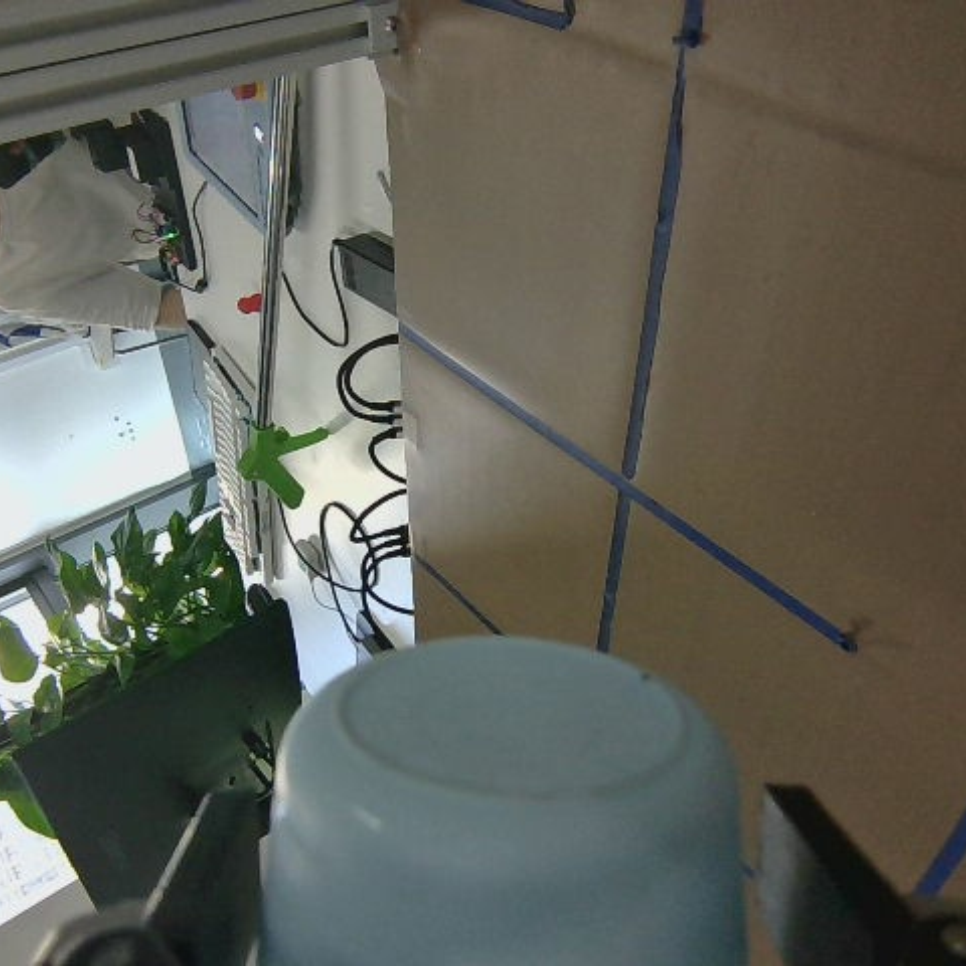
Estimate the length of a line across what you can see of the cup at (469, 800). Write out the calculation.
Physical span ≈ 5.8 cm
Endpoints: (274, 800), (739, 800)
Span in the image = 739 - 274 = 465 px
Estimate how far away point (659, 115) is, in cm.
43.3
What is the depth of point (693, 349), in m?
0.475
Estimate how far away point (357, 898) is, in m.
0.105
